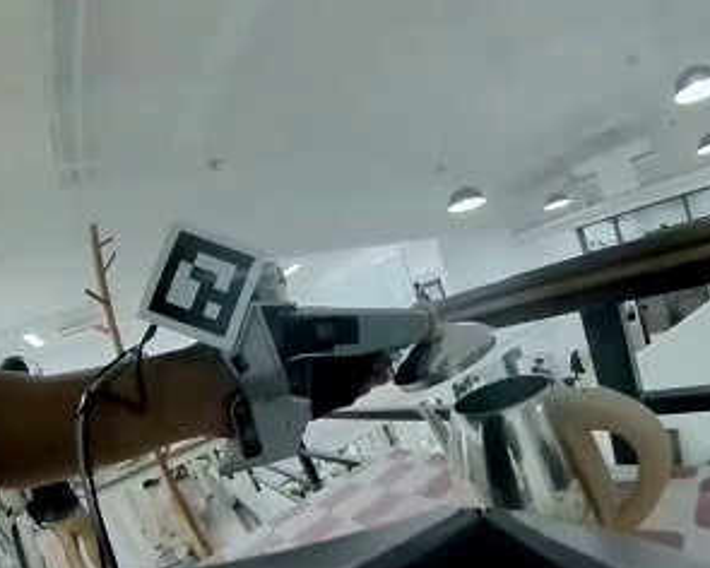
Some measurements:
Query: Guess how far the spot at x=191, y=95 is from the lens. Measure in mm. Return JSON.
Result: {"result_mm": 3316}
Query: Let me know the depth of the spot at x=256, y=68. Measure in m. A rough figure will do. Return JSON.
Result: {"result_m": 3.27}
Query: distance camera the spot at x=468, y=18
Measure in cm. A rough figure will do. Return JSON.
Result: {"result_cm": 296}
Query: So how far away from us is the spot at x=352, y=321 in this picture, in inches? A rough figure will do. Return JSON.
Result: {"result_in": 10}
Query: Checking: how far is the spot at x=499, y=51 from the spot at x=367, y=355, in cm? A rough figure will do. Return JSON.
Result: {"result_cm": 420}
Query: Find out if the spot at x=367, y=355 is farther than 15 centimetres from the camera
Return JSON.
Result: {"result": true}
